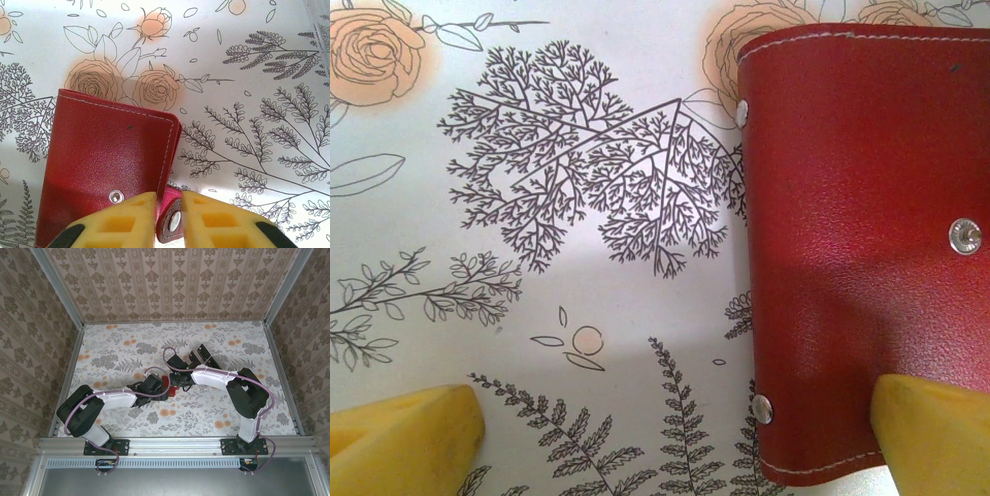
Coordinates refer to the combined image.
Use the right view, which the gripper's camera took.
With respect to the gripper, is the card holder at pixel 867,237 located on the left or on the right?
Right.
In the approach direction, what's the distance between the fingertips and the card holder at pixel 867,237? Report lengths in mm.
14 millimeters.
